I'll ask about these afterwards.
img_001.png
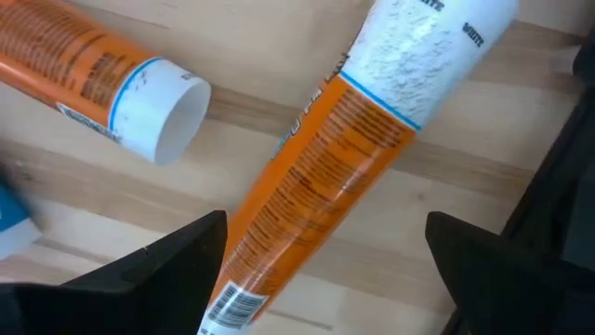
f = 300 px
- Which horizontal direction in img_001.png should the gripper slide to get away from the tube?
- right
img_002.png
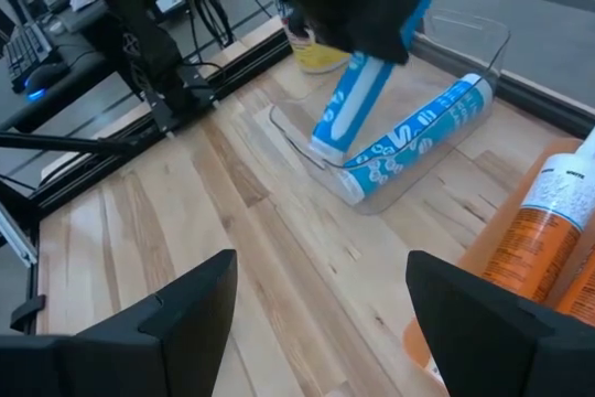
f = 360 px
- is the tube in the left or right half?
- right
